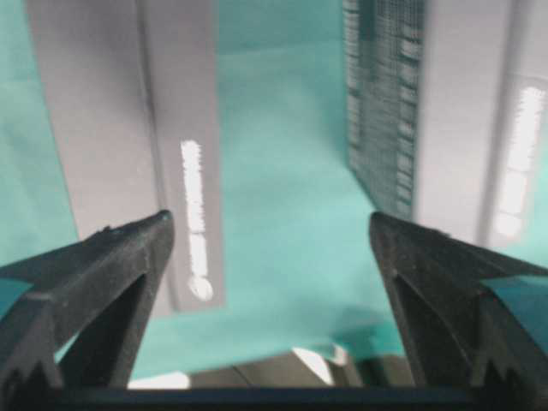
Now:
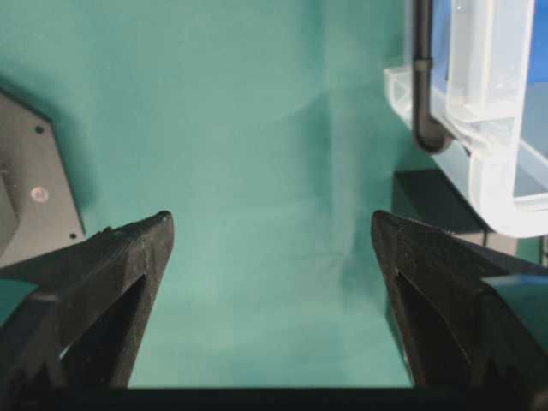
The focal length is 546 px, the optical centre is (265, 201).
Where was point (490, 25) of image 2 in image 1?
out of view
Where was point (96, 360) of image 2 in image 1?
on the gripper
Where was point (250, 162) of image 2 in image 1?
out of view
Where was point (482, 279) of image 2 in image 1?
on the gripper
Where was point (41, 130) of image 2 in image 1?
out of view
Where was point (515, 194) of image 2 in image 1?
out of view
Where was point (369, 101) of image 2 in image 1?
out of view
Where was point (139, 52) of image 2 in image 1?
out of view
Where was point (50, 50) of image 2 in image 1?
out of view
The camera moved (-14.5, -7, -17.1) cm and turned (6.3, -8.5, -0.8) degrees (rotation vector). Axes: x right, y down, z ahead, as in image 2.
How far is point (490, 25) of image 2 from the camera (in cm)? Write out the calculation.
In image 1: out of view, so can't triangulate
Estimated depth: about 19.9 cm
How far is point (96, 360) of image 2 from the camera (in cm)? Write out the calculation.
In image 1: it moves with the camera, so can't triangulate
Estimated depth: about 12.8 cm
